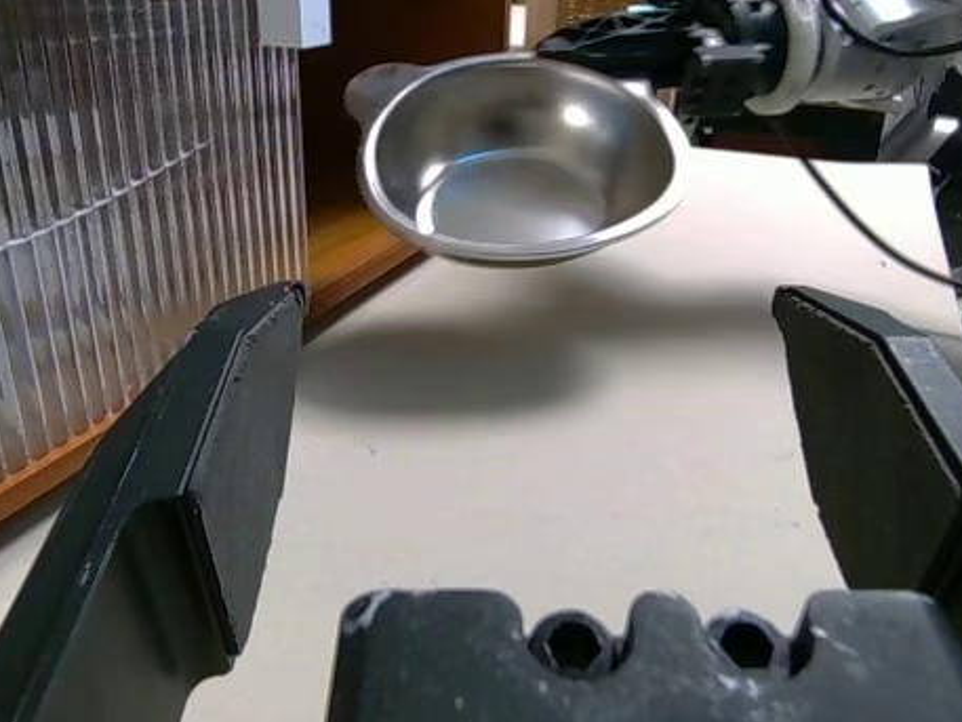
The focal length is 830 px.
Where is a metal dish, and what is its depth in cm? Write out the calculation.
Position in the image: (510, 161)
Opposite edges: (361, 159), (680, 159)
Span in the image = 680 - 361 = 319 px
Physical span ≈ 13.9 cm
Depth = focal length · physical span / span in the image = 830 · 13.9 / 319 = 36.2 cm
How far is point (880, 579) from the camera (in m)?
0.081
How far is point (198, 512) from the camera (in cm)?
6.9
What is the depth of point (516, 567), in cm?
25.4
